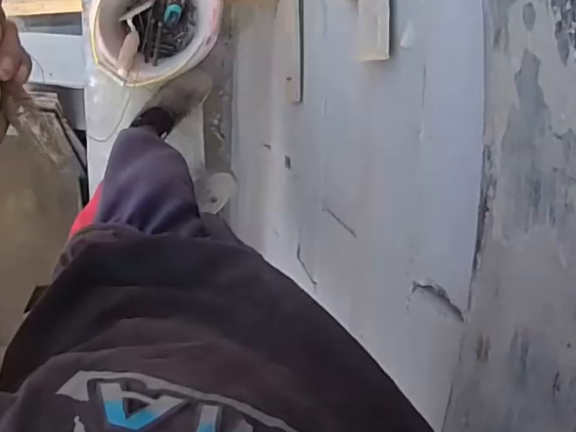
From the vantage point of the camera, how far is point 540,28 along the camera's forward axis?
0.869 feet

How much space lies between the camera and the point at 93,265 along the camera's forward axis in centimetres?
45.2

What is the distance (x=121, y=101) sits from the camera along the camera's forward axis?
1222mm

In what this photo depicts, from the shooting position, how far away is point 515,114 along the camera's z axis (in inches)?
11.85

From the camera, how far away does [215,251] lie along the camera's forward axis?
0.483 m

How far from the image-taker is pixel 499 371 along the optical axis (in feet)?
1.050

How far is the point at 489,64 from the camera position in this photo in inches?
12.90

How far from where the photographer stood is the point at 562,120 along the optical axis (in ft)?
0.832
